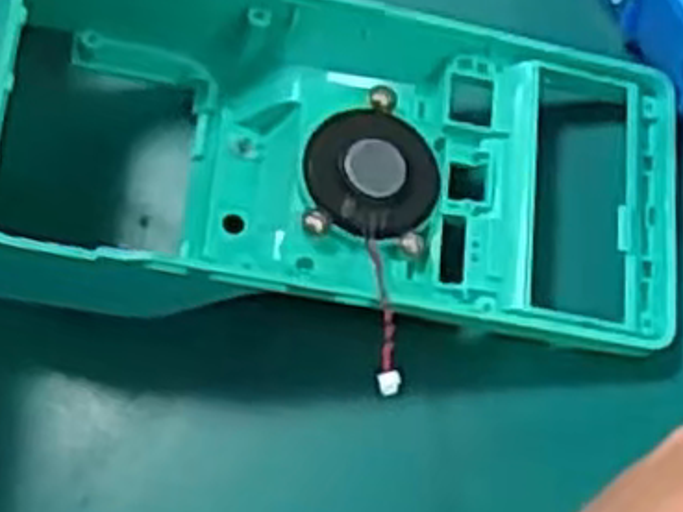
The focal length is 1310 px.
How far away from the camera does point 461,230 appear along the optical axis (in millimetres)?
320

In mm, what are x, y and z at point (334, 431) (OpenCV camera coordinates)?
(-2, 44, 323)

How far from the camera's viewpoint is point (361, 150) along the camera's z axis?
325 mm

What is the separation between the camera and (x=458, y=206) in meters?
0.324

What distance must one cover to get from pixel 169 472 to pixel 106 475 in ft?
0.050

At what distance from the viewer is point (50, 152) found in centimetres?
33.9

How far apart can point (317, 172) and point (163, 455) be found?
80 millimetres

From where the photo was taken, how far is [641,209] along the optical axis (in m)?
0.333

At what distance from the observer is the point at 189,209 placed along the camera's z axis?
1.130 ft

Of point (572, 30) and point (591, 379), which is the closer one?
point (591, 379)

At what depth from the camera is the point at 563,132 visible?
0.345 metres

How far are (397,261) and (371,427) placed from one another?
0.042 metres

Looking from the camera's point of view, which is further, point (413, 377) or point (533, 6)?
point (533, 6)

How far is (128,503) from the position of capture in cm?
32.0

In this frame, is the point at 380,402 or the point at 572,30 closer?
the point at 380,402

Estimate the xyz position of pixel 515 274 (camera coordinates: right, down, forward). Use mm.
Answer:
(42, 5, 315)

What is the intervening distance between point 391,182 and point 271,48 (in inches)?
1.83

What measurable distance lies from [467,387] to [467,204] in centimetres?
4.5

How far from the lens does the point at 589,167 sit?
0.343 m

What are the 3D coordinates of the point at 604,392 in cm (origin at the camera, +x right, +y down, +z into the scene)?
(6.6, 3.4, 32.3)

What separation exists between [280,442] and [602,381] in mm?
82
